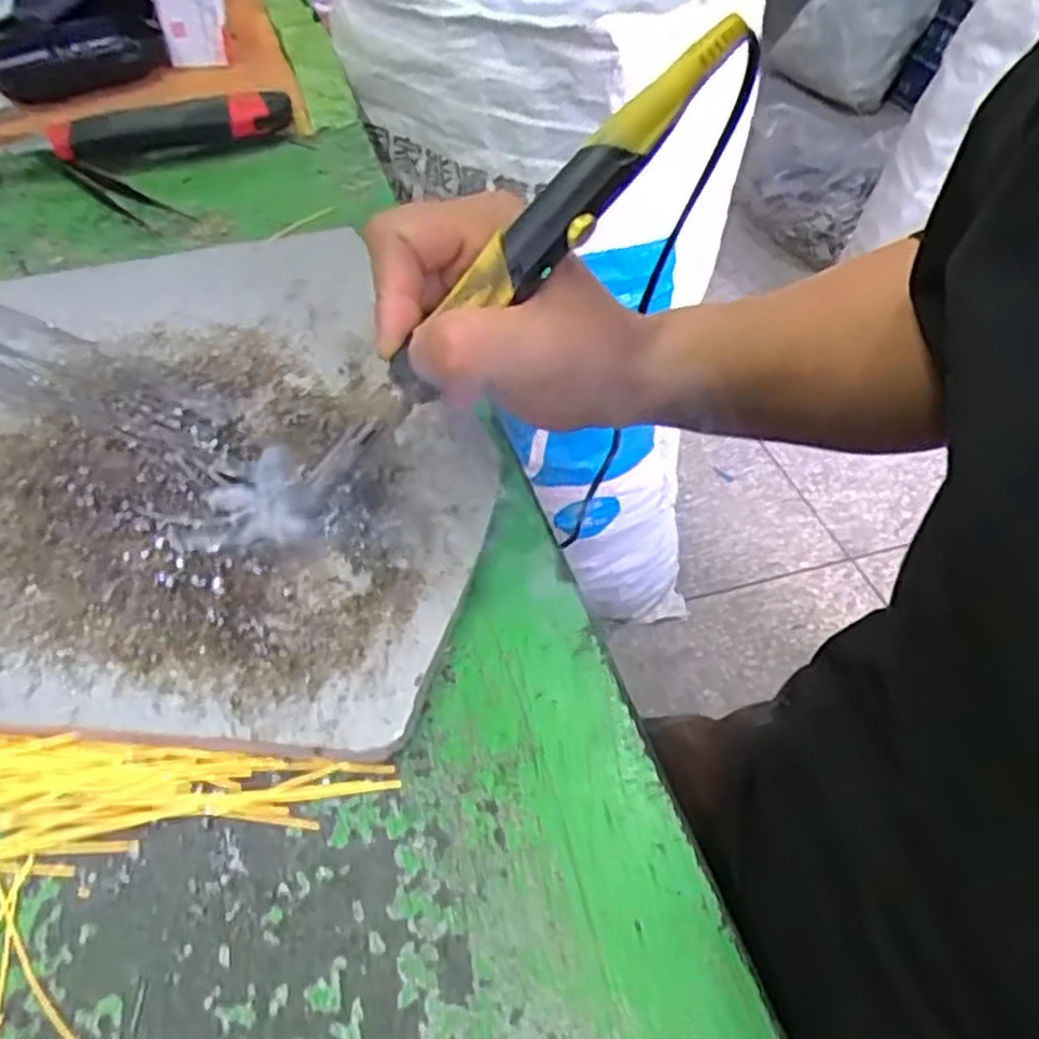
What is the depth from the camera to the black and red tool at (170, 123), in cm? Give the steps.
Edge pixels: (48, 142), (293, 111)
Physical span across the line of sight ≈ 14.6 cm
Span in the image = sqrt((293 - 48)^2 + (142 - 111)^2) = 247 px
Focal length ≈ 800 px
Depth = focal length * physical span / span in the image = 800 * 14.6 / 247 = 47.3 cm
